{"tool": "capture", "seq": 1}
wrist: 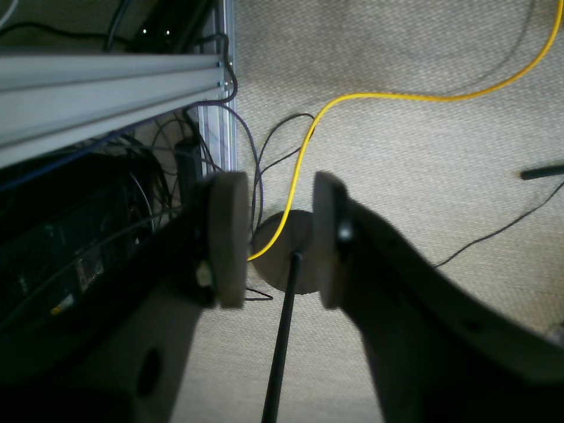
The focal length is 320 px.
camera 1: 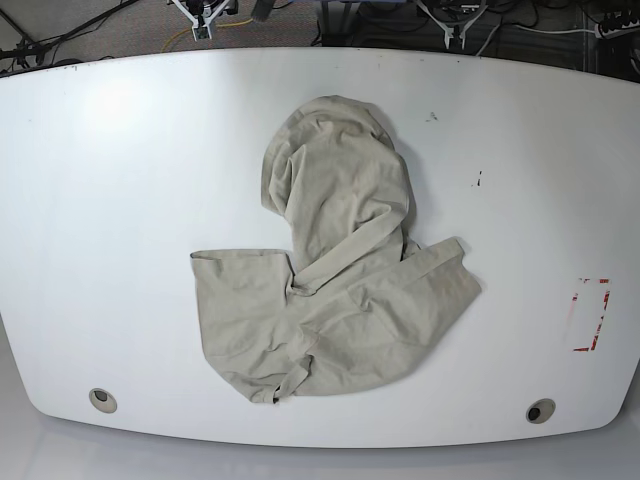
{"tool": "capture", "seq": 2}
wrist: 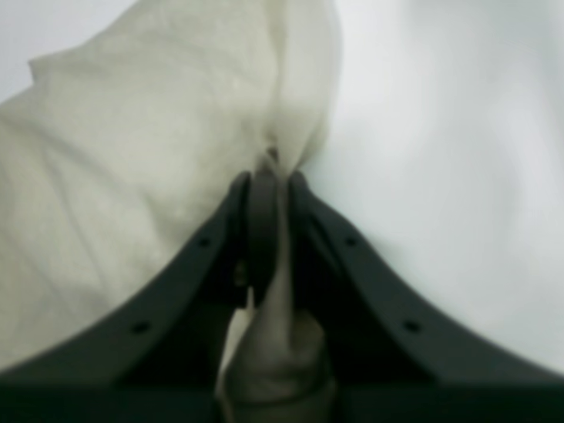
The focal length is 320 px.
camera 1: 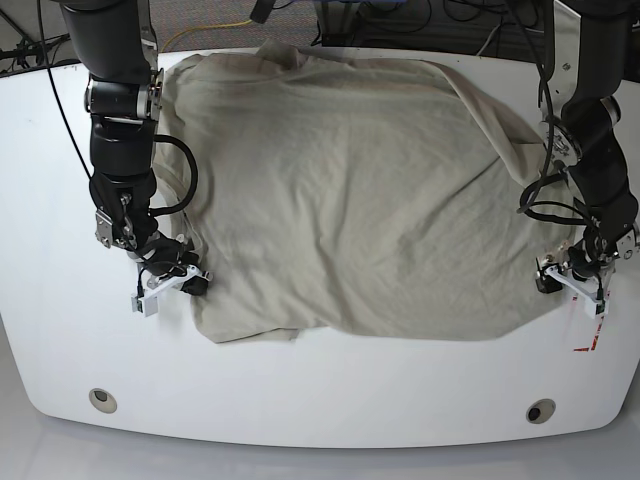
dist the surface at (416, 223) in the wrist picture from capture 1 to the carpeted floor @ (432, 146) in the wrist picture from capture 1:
16.7 cm.
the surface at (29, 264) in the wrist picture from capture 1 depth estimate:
42.3 cm.
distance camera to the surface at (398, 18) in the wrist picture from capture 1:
53.3 cm.
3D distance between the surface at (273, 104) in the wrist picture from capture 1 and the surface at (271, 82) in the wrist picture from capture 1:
3.9 cm.
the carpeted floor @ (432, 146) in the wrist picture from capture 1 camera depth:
61.7 cm.
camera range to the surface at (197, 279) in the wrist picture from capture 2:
7.1 cm.
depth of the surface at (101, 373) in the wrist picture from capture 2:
4.8 cm.
